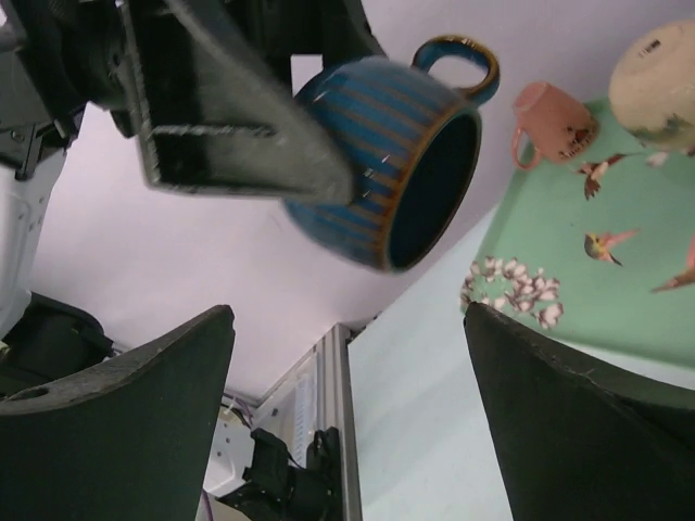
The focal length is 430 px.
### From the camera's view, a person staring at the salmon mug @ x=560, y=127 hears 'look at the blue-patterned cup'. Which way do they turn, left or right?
left

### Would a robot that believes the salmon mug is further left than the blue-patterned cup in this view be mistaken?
yes

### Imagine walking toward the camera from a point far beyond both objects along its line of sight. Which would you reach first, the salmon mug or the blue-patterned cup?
the salmon mug

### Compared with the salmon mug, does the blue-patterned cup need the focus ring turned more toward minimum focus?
yes

